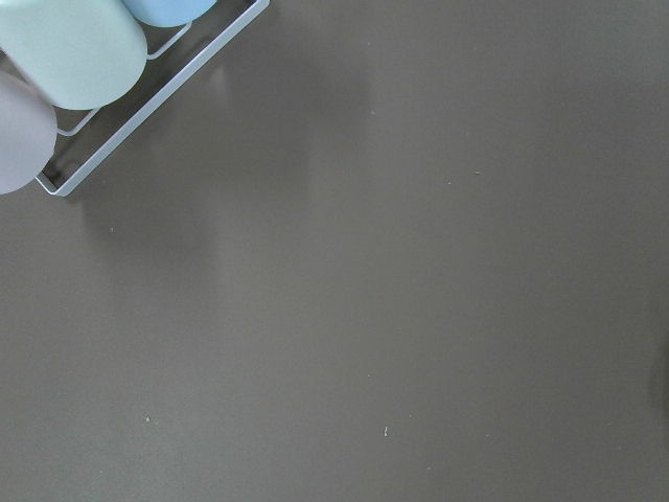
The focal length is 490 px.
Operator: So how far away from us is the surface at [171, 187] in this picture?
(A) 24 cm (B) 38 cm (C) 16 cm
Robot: (B) 38 cm
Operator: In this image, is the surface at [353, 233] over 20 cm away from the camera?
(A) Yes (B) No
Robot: (A) Yes
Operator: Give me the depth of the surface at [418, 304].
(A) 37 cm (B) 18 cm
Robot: (A) 37 cm
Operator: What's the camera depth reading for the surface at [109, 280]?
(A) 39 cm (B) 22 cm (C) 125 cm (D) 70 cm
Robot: (A) 39 cm
